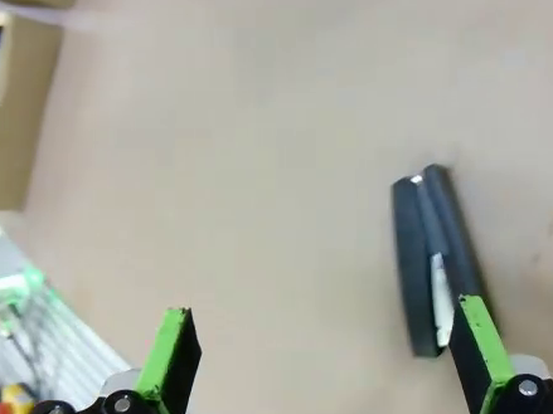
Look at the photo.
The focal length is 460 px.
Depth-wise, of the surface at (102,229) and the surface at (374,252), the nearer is the surface at (374,252).
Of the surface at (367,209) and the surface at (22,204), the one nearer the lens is the surface at (367,209).
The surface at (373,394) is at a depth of 31.1 centimeters.
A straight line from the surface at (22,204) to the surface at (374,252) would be 46.5 centimeters long.
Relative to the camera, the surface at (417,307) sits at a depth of 27.3 centimeters.
